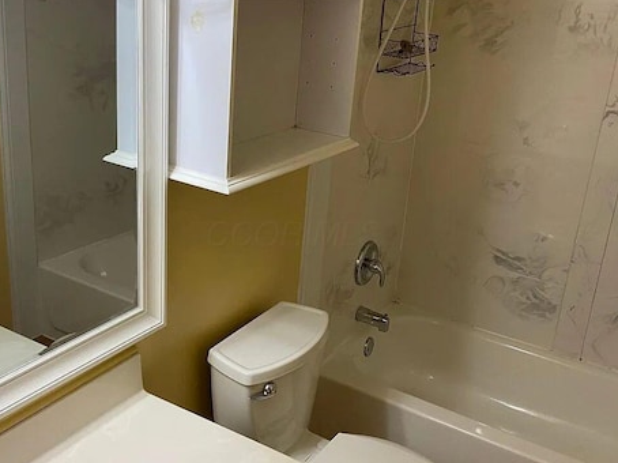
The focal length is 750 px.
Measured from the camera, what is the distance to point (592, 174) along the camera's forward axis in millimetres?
2406

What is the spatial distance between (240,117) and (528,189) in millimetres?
1246

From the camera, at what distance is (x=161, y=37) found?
1316 mm

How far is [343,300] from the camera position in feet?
8.14

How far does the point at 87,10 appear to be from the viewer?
1.24m

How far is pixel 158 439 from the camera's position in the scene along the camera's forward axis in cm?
137

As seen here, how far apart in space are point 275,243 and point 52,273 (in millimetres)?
748

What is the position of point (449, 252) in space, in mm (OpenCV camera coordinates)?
(516, 77, 2743)

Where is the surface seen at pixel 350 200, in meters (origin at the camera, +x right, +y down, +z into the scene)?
(0.13, -0.10, 2.35)

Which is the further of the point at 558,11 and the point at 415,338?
the point at 415,338

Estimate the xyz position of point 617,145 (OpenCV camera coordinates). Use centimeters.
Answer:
(96, -27, 234)

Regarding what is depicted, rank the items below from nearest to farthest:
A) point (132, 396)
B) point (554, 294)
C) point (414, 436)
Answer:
point (132, 396), point (414, 436), point (554, 294)

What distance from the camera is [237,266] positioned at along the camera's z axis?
5.93 feet

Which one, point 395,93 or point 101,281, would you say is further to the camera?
point 395,93

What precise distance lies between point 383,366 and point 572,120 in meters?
1.07

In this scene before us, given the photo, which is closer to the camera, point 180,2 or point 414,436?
point 180,2

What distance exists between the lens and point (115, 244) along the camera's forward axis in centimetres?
141

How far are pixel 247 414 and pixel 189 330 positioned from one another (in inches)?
9.0

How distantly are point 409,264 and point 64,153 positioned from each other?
1.78 m

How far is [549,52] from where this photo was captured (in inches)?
93.1

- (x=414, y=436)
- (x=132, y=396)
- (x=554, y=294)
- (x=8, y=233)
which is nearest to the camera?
(x=8, y=233)

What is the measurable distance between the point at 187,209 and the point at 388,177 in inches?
45.0

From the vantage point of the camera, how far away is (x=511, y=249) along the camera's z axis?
2.62 metres
